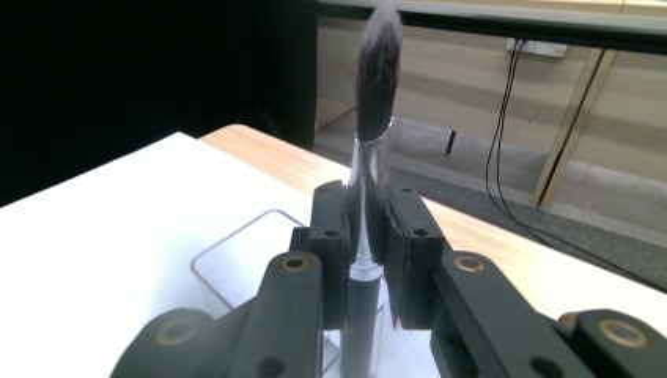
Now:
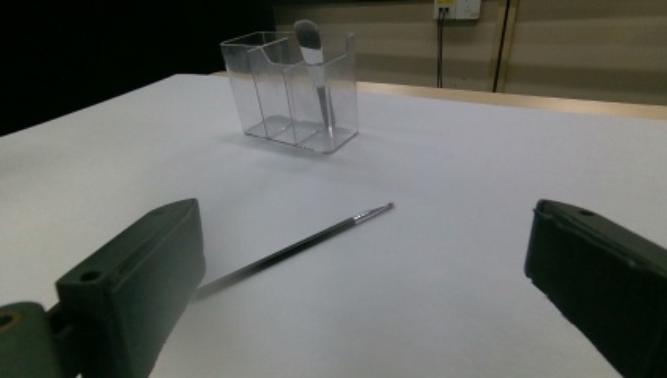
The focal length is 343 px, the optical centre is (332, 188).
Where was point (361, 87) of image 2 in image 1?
hidden
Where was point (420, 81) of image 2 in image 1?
[477, 115]
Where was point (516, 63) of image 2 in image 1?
[600, 114]
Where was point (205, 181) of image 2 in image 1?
out of view
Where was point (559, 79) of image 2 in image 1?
[654, 142]
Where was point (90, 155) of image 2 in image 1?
out of view
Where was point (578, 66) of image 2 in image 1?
out of view
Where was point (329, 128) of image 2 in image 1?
out of view
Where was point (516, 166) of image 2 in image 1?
out of view
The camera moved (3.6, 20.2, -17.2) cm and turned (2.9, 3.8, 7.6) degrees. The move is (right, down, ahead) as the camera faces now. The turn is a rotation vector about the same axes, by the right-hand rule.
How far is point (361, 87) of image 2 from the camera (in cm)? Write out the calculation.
In image 1: hidden, so can't triangulate
Depth by eye ≈ 56.0 cm
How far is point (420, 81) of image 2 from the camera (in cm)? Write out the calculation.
In image 1: (477, 115)
Lens distortion: small
Corrected for the turn = (477, 115) rotated by (-2.9, -3.8, -7.6) degrees = (440, 118)
Shift in y = 118 − 81 = 37 px
Pixels from centre = 118 − 188 = -70 px
Depth = (focal length × move down − pixels from centre × move ahead) ÷ shift = (343 × 20.2 − (-70) × (-17.2)) ÷ 37 = (6928.6 − 1204) ÷ 37 = 5724.6 ÷ 37 = 154.7 cm
